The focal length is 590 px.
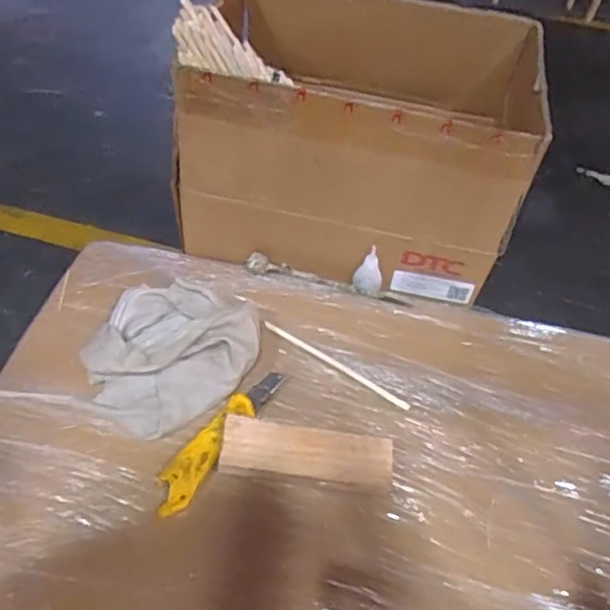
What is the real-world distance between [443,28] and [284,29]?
0.804 feet

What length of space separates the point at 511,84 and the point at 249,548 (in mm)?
693

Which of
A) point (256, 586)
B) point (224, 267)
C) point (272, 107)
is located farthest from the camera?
point (224, 267)

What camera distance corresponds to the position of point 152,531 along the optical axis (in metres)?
0.54

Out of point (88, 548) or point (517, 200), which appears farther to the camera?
point (517, 200)

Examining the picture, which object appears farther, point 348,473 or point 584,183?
point 584,183

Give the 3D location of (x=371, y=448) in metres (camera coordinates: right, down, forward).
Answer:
(0.064, 0.139, 0.570)

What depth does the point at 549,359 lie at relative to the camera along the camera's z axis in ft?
2.26

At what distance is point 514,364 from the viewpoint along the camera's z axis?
68.2cm

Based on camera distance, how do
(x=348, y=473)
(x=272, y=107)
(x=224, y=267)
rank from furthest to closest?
(x=224, y=267)
(x=272, y=107)
(x=348, y=473)

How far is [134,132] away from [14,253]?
0.75 meters

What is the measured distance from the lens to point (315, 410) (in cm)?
63.1

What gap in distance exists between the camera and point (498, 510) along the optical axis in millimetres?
565

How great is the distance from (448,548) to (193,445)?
10.11 inches

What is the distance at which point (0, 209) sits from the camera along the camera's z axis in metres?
1.98

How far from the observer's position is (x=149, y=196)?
2.26 metres

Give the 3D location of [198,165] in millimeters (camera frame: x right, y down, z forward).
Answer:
(-129, -169, 714)

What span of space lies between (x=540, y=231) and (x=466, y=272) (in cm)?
178.9

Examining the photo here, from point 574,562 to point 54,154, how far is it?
2.37 metres

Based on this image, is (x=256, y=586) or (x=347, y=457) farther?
(x=347, y=457)

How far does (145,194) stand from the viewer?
2257 mm

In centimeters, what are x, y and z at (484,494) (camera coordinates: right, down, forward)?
(17.5, 18.4, 57.5)

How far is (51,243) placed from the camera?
194.0 centimetres
